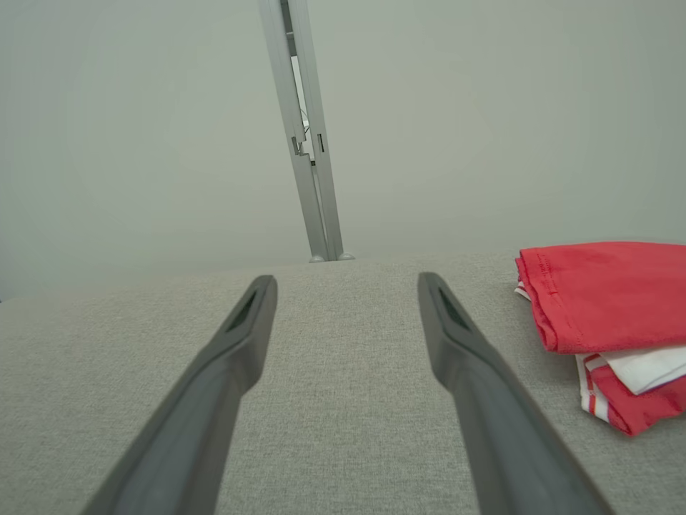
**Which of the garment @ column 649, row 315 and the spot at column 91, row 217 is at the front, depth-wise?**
the garment @ column 649, row 315

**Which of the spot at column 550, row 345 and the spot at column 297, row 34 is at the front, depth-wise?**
the spot at column 550, row 345

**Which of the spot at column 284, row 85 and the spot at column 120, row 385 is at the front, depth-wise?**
the spot at column 120, row 385

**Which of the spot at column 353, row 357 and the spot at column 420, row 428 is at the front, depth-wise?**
the spot at column 420, row 428

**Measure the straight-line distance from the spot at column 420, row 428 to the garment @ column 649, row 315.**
16.8 centimetres

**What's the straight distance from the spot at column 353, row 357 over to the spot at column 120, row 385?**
21.0 centimetres

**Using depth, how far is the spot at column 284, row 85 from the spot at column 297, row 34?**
8.8 centimetres

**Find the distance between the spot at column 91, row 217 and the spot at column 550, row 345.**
96.1 centimetres

